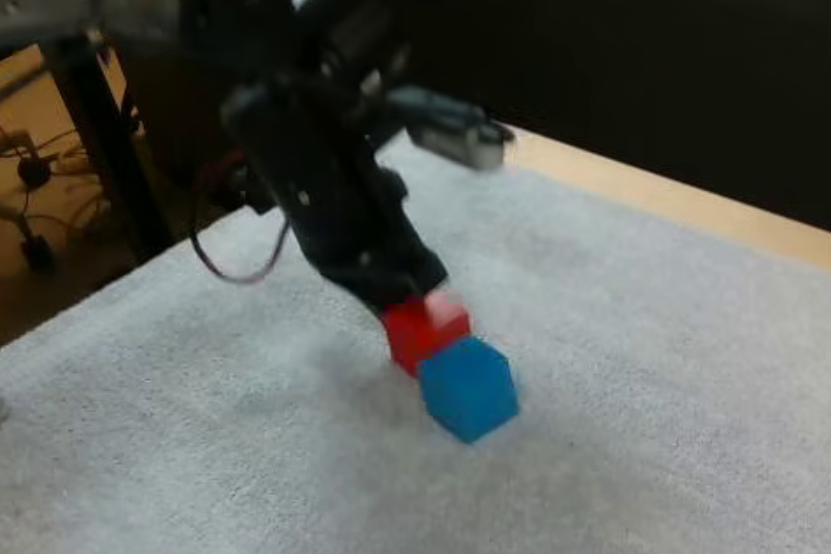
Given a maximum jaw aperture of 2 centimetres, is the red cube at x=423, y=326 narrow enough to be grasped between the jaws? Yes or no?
No

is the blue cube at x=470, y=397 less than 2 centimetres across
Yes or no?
No

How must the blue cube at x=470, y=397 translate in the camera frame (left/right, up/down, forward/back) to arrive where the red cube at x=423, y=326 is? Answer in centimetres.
2.7 centimetres to the left / 4.1 centimetres up / 3.3 centimetres forward

